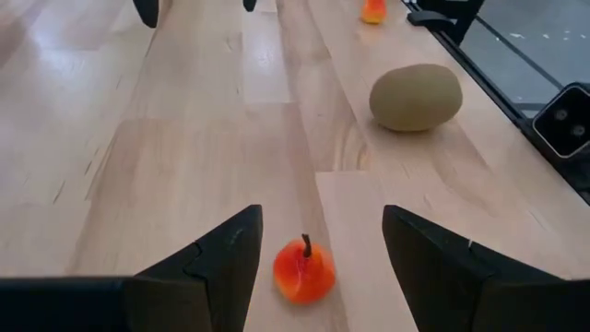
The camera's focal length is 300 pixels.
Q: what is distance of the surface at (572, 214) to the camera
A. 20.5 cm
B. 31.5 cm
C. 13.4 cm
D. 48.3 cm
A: A
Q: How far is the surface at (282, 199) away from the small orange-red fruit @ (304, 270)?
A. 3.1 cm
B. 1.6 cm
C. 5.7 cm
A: C
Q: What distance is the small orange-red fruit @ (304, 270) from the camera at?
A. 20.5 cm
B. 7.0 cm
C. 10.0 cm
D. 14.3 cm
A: D
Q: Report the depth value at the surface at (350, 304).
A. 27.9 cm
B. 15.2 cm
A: B
